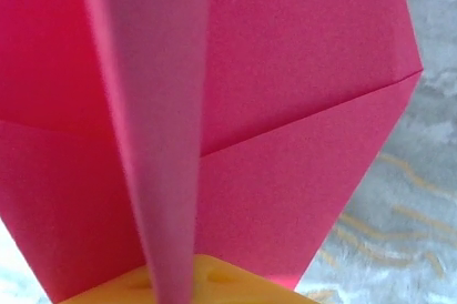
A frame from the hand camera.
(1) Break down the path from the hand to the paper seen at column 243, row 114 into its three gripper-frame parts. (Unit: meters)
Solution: 0.011 m to the right, 0.037 m up, 0.004 m forward
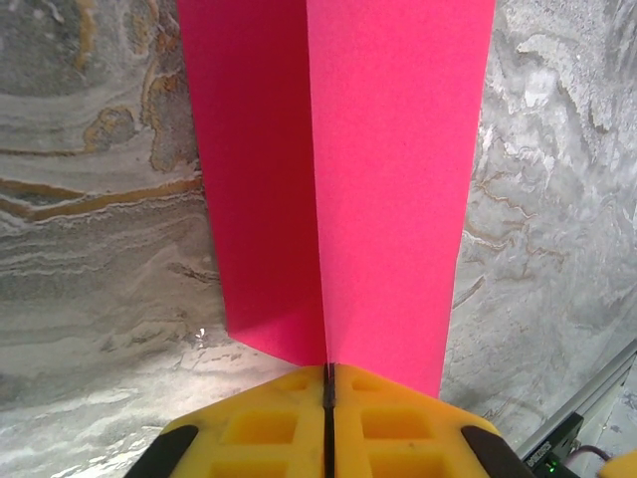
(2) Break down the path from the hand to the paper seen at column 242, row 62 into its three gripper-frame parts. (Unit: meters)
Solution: 0.017 m to the left, 0.070 m up, 0.014 m forward
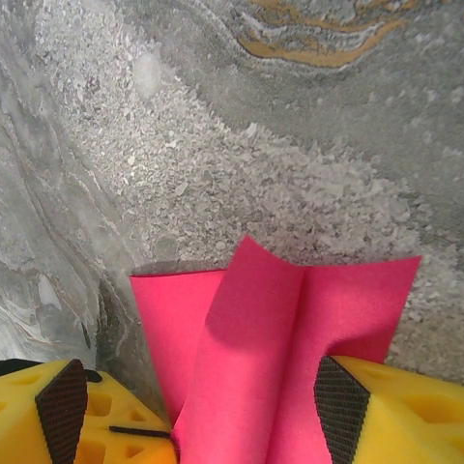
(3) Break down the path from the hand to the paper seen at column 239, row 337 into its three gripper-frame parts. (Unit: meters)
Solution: 0.010 m to the right, 0.002 m up, 0.011 m forward
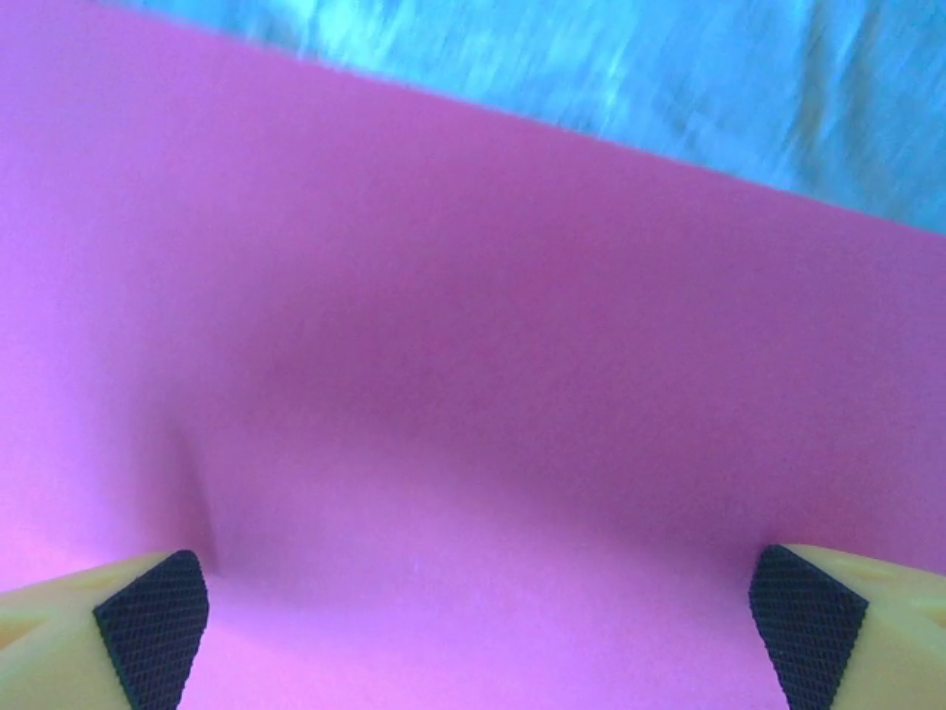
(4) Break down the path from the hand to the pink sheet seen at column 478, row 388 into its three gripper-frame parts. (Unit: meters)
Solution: 0.001 m to the left, 0.030 m up, 0.008 m forward
